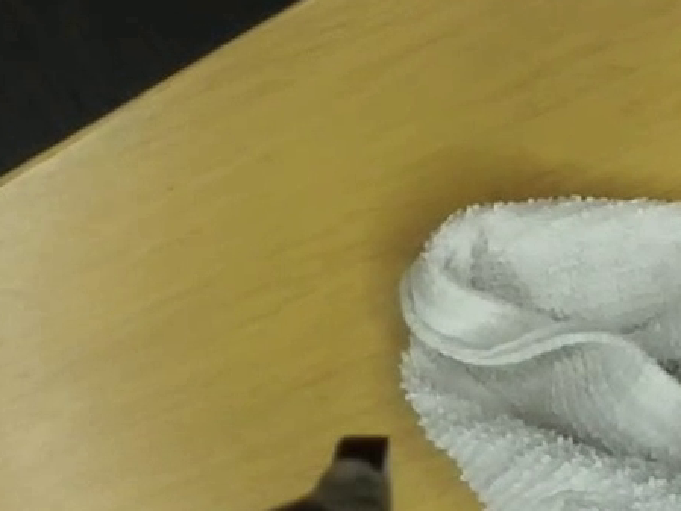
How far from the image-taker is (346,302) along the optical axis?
35.0cm

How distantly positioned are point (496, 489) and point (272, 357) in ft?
0.295

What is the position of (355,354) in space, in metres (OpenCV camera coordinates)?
(0.005, 0.031, 0.352)

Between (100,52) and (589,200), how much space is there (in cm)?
95.1

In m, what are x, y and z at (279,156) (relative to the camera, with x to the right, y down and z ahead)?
(-0.018, -0.030, 0.346)

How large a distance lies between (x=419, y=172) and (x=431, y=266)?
0.115 ft

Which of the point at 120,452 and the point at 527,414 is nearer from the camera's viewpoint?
the point at 527,414

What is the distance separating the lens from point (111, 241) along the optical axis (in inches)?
14.21

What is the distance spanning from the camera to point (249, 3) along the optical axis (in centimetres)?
116.0

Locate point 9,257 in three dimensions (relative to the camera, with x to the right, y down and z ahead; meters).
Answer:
(-0.103, 0.001, 0.369)

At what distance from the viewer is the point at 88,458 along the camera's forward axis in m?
0.376

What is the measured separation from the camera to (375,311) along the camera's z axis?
0.349m

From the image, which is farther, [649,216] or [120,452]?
[120,452]

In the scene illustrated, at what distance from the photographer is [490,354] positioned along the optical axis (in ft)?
1.028

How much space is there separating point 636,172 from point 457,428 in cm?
9.3

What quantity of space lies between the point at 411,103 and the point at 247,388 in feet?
0.344

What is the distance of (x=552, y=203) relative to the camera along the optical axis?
0.321 metres

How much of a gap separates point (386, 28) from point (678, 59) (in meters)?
0.086

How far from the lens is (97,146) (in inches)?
14.06

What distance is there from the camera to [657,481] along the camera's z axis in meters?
0.267
